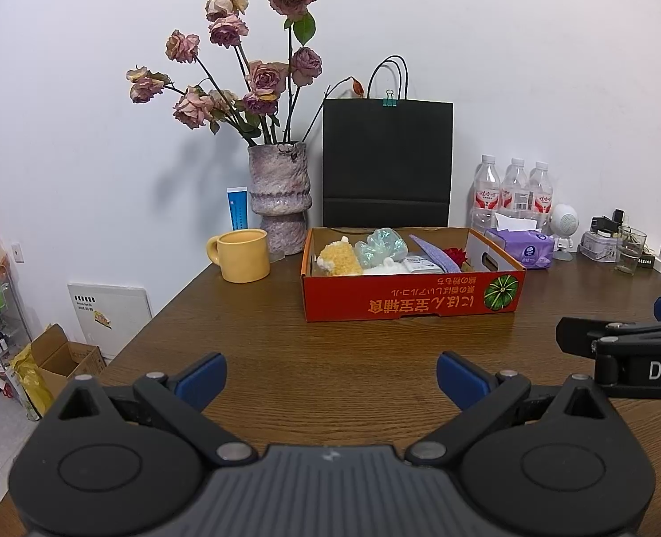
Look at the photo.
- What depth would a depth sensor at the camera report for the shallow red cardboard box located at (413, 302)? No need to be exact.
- 17in
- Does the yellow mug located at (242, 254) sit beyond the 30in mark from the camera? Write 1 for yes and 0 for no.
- 0
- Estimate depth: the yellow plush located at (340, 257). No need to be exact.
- 18in
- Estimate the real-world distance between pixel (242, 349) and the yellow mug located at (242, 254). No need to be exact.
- 8in
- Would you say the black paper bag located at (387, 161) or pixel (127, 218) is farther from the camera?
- Pixel (127, 218)
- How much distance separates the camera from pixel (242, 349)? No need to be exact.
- 16in
